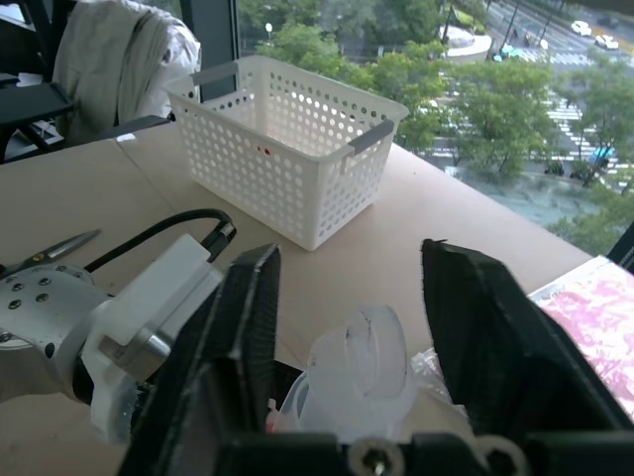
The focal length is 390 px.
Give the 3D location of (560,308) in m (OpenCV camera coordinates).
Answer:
(0.270, 0.081, 0.407)

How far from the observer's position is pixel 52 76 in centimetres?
120.9

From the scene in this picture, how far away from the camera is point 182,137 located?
49.7cm

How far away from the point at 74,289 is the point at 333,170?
25.1 centimetres

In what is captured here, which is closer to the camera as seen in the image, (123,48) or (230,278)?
(230,278)

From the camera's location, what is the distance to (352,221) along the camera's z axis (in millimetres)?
502

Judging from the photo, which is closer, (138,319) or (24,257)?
(138,319)

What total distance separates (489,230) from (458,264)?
0.48 metres

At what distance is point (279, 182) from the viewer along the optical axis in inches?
16.59

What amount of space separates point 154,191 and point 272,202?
7.34 inches

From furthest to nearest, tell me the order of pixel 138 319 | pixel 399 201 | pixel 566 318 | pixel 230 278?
pixel 399 201
pixel 566 318
pixel 138 319
pixel 230 278

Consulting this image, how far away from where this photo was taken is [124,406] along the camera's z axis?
0.18 meters

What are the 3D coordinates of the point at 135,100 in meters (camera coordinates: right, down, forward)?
(-0.486, -0.377, 1.101)

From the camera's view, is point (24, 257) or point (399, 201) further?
point (399, 201)

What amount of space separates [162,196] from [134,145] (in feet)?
0.51

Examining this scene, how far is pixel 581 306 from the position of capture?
411 mm

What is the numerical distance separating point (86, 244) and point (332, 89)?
35.9cm

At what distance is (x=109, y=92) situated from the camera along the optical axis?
114.3 centimetres

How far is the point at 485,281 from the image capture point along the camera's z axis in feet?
0.24

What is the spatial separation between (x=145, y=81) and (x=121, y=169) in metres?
0.62

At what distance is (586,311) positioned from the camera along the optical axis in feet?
1.33

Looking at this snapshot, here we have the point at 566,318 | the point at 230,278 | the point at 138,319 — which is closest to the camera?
the point at 230,278

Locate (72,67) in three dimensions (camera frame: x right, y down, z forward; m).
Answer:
(-0.719, -0.509, 1.192)
